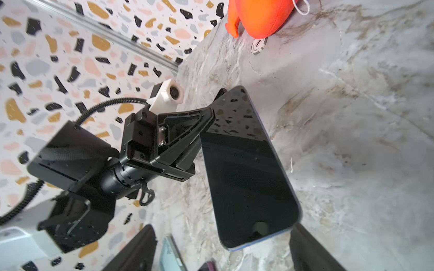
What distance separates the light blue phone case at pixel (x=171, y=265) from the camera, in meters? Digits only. 0.40
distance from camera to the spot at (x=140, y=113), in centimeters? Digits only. 22
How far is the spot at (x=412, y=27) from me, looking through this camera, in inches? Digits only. 6
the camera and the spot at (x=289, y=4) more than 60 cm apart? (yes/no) No.
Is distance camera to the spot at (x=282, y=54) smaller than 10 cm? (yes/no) No.
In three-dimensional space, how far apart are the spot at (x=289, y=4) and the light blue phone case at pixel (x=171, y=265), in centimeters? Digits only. 52
